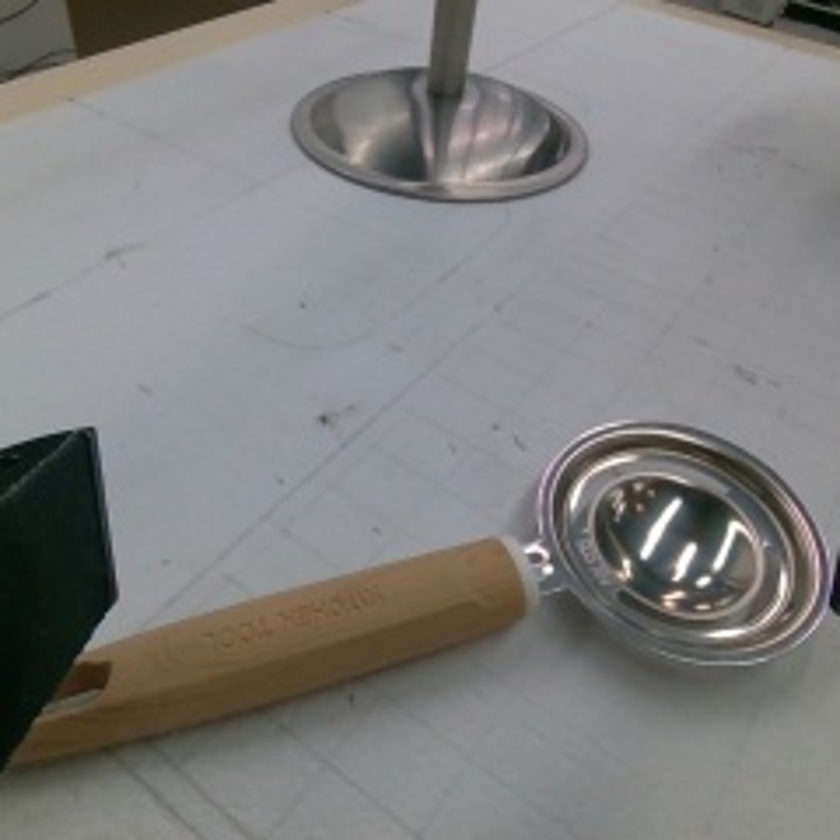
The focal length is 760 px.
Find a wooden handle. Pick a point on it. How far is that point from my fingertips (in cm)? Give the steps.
Where the fingertips would meet: pixel (460, 470), depth ≈ 11.4 cm
Wooden handle: pixel (267, 649), depth ≈ 15.8 cm
Forward = object depth − fingertip depth = 15.8 − 11.4 = 4.4 cm
Right of the fingertips ≈ -3.6 cm
Down from the fingertips ≈ 4.0 cm
Total distance = √(forward² + right² + down²) = √(4.4² + (-3.6)² + 4.0²) = 7.0 cm
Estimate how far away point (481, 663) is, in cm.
17.7
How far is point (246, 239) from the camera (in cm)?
29.7
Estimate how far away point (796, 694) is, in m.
0.178
